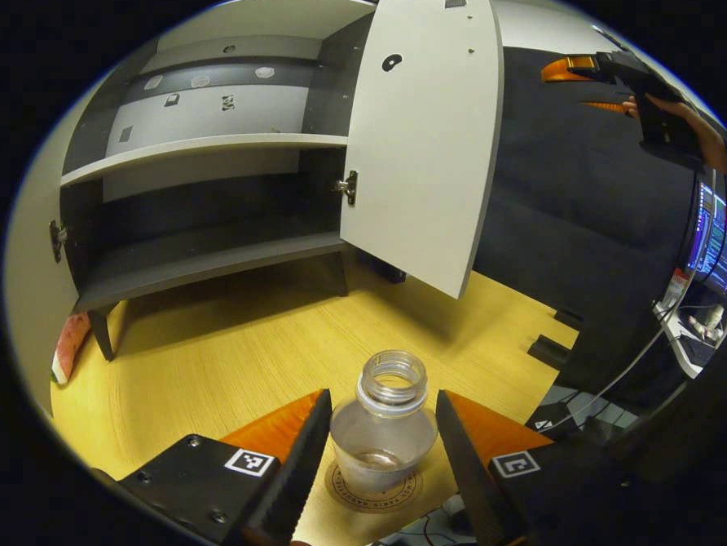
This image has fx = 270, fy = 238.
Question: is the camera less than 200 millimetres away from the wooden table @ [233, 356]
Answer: No

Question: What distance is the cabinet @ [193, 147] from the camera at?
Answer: Close to 225 millimetres.

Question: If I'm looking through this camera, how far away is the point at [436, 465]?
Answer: About 188 millimetres.

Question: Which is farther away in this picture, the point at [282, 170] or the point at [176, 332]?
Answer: That would be the point at [282, 170].

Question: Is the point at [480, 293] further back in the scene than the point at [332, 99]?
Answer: Yes

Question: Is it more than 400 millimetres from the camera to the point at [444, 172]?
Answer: No

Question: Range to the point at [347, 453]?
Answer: About 100 millimetres from the camera.

